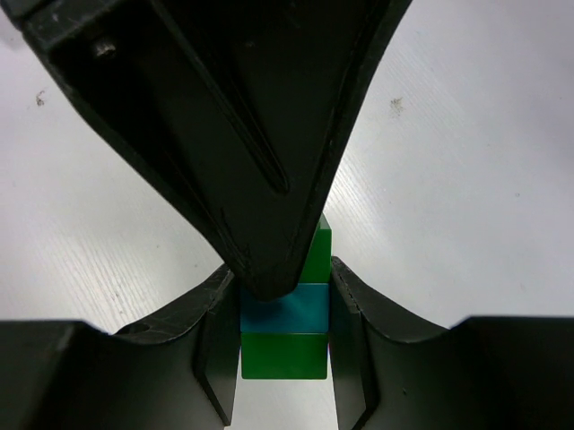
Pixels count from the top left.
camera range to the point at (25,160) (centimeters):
33.6
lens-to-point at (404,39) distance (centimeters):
36.4
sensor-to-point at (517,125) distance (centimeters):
34.1
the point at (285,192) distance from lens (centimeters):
8.6
